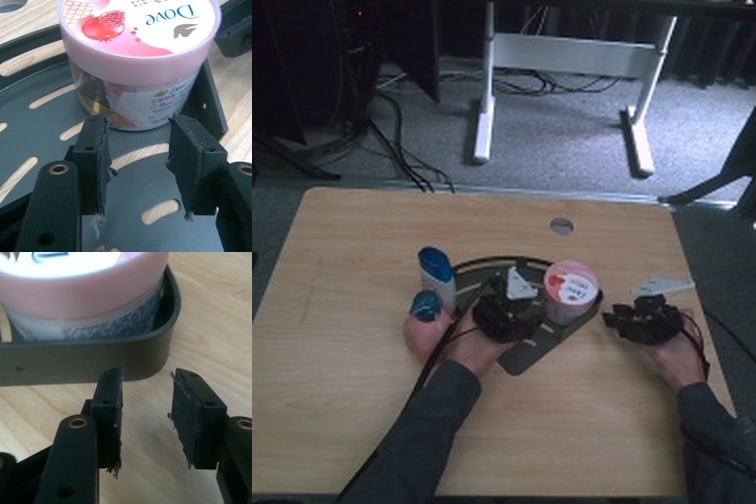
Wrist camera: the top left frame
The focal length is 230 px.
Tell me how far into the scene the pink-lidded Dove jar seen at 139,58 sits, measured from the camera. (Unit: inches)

4.5 inches.

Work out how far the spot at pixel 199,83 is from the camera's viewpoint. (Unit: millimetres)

Roughly 166 millimetres.

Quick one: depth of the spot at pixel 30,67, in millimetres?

Roughly 191 millimetres from the viewpoint.

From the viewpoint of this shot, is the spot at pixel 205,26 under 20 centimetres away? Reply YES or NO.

YES

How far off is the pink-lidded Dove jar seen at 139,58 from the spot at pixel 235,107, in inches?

Somewhere around 4.5 inches.

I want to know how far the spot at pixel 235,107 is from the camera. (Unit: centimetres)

It's roughly 19.0 centimetres from the lens.

